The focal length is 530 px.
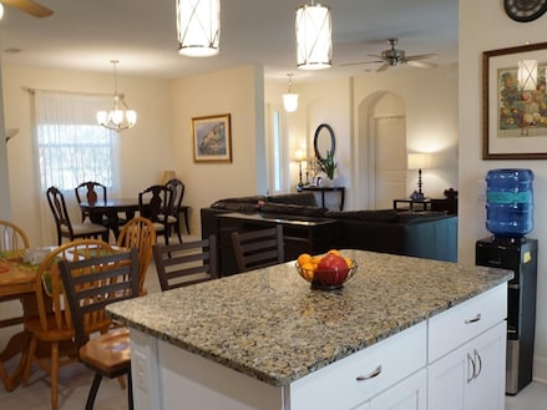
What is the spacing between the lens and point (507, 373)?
2868 mm

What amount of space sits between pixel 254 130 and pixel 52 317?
473 centimetres

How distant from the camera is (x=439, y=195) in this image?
8233 mm

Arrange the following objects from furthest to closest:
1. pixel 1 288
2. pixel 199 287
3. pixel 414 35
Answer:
pixel 414 35, pixel 1 288, pixel 199 287

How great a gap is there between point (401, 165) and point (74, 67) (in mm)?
5343

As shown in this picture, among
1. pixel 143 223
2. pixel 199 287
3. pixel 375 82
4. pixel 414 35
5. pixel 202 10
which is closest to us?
pixel 202 10

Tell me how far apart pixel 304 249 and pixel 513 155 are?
6.86 ft

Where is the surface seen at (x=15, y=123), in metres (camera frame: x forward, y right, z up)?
(7.27, -3.52, 1.10)

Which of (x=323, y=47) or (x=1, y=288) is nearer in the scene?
(x=323, y=47)

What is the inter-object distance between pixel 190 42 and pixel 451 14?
4.07m

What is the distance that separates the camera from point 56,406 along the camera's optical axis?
2.79 meters

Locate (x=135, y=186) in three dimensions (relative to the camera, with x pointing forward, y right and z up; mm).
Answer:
(8478, -2209, 297)

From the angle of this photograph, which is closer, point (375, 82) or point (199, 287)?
point (199, 287)

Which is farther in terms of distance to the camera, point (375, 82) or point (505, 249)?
point (375, 82)

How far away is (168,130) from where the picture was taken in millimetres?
8859

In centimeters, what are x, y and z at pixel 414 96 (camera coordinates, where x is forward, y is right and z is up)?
(839, 223, 171)

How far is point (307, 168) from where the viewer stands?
9923mm

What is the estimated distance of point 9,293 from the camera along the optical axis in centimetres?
282

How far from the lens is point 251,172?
295 inches

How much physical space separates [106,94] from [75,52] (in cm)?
170

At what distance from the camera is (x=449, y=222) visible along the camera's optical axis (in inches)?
190

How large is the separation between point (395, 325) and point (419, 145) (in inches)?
285

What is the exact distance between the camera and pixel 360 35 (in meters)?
5.79
